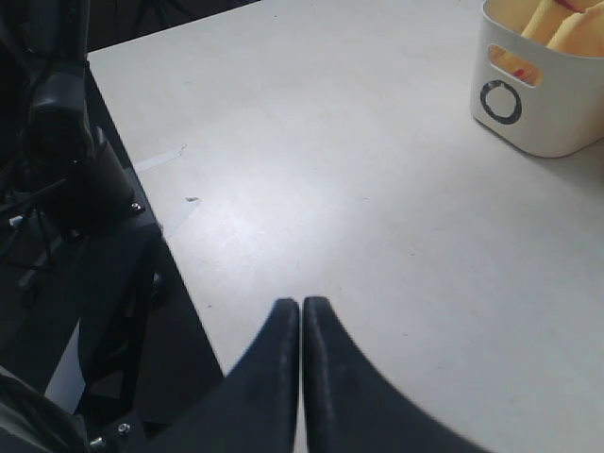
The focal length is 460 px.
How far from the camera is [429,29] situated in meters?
0.816

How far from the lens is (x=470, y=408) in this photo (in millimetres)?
386

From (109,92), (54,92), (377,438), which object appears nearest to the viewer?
(377,438)

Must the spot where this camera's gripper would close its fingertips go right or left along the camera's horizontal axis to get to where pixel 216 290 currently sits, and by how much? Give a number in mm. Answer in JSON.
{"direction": "left", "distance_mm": 87}

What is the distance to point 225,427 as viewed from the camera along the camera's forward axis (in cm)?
6.4

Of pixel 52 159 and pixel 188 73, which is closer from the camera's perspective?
pixel 52 159

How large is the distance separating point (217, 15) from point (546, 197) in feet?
2.316

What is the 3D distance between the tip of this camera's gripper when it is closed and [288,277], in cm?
37.1

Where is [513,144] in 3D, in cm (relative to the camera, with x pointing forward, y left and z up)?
(58.7, -26.7, 7.8)

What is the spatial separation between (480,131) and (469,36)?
256mm

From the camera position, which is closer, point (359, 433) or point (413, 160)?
point (359, 433)

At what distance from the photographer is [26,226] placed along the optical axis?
53.8 centimetres

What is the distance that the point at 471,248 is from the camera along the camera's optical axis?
19.42 inches

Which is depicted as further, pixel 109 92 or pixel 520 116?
pixel 109 92

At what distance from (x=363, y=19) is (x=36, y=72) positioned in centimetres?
61.9

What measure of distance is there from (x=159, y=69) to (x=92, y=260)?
1.374 ft

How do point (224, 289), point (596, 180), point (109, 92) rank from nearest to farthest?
point (224, 289) < point (596, 180) < point (109, 92)

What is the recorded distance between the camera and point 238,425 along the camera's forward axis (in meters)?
0.065

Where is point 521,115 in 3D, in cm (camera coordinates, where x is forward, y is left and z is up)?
(55.0, -25.9, 10.8)

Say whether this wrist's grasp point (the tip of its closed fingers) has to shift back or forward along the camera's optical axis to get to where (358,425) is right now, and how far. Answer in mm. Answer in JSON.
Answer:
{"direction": "back", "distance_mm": 56}

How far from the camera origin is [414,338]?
0.431 m

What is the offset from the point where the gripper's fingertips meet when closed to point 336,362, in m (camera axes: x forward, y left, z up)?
(-0.036, -0.007, 0.004)

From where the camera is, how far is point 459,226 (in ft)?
1.688

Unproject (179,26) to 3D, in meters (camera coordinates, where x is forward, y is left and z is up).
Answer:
(0.914, 0.235, 0.352)

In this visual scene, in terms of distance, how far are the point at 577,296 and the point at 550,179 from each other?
160 mm

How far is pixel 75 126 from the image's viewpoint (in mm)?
428

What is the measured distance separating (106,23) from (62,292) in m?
1.336
